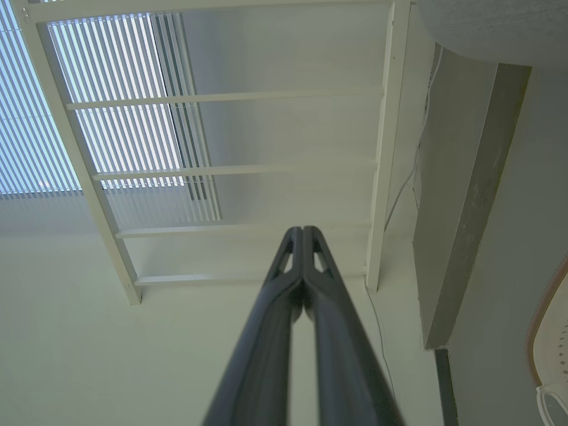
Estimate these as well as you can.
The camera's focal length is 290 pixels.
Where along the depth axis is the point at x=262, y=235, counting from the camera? ~1113 mm
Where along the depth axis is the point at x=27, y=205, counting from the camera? ~1181 mm
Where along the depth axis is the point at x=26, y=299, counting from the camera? ~1117 mm
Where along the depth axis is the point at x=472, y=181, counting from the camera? ~662 mm
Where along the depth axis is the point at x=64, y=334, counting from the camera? ~1063 mm
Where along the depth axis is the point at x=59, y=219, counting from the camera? ~1188 mm
